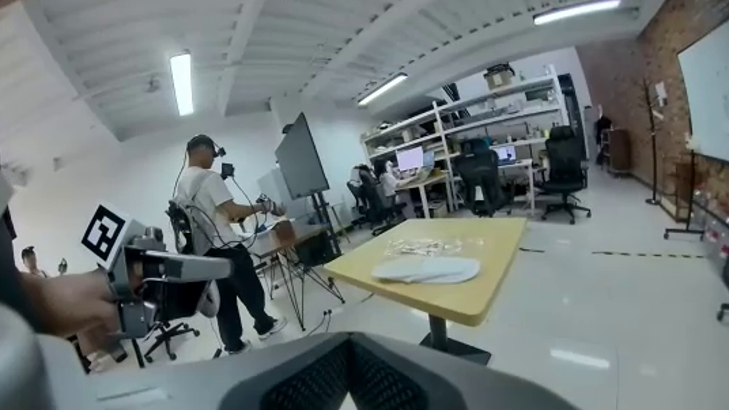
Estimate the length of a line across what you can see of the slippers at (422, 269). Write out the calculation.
Physical span: about 29.4 cm
Edge pixels: (373, 269), (479, 269)
Span in the image = 479 - 373 = 106 px
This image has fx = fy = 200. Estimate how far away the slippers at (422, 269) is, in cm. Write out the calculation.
Depth = focal length * physical span / span in the image = 200 * 29.4 / 106 = 55.5 cm
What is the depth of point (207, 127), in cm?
261.6
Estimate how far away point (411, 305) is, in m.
0.475
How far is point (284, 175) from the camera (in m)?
2.571
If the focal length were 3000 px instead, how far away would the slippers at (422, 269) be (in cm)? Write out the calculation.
Depth = focal length * physical span / span in the image = 3000 * 29.4 / 106 = 832.1 cm
